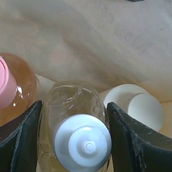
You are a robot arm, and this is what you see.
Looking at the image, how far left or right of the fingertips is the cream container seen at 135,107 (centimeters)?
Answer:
My estimate is 5.5 centimeters right.
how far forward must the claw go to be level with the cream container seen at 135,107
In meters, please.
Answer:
Close to 0.010 meters.
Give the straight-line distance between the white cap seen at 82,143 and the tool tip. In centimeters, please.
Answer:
5.5 centimeters, roughly.
